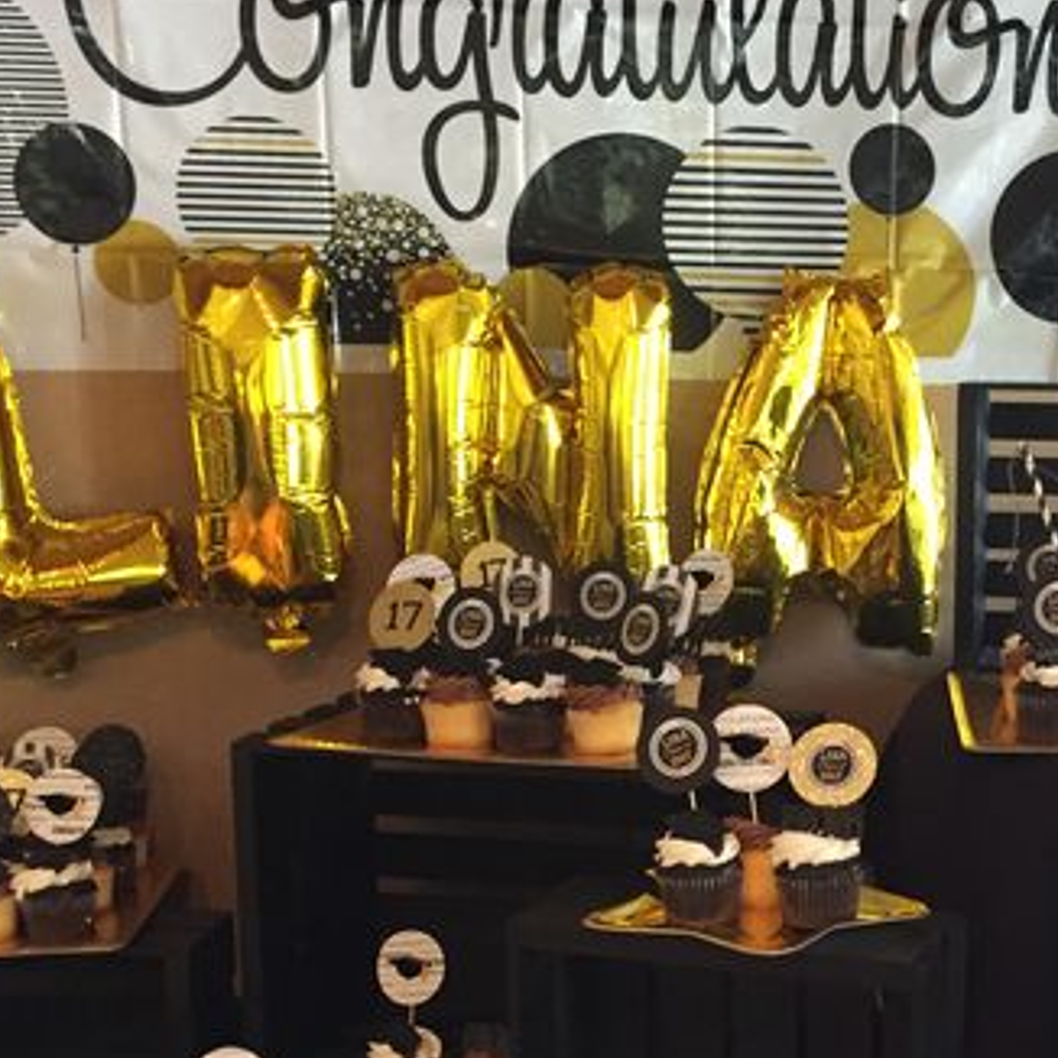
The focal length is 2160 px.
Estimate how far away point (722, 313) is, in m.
1.981
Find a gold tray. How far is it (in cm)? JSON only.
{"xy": [108, 939], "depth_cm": 165.0}
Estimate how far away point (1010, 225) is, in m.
1.985
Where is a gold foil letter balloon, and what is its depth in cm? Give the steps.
Location: (264, 433)
Endpoints: (248, 251), (280, 650)
Apparent span = √((280 - 248)² + (650 - 251)²) = 400 px
Physical span ≈ 34.4 cm
Distance = focal length · physical span / apparent span = 2160 · 34.4 / 400 = 185.8 cm
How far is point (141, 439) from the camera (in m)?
1.954
